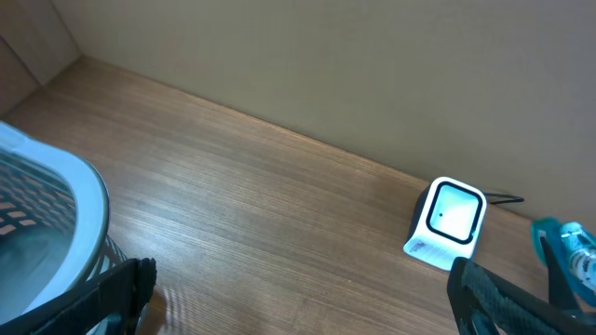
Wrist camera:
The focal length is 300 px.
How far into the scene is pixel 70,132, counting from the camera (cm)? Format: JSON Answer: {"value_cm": 55.8}
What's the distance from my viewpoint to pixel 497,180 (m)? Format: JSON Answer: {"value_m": 0.522}
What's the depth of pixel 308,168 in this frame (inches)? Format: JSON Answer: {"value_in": 22.4}
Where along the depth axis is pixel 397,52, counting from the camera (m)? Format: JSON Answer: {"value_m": 0.408}
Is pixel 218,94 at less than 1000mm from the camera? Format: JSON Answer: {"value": true}
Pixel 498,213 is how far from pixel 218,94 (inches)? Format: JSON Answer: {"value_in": 23.1}
